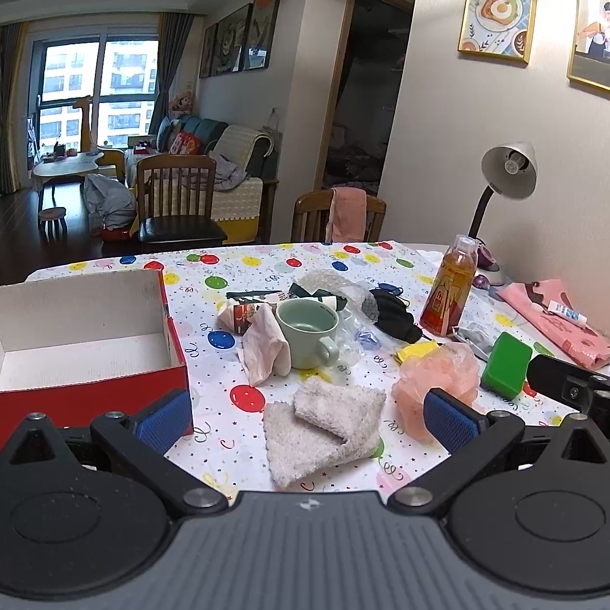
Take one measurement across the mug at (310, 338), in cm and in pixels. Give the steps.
Actual size ≈ 10.2 cm
Endpoints: (304, 298), (315, 367)
Size in pixels = √((315 − 304)² + (367 − 298)²) = 70 px
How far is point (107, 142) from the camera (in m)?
3.912
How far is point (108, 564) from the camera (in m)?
0.035
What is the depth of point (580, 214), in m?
0.768
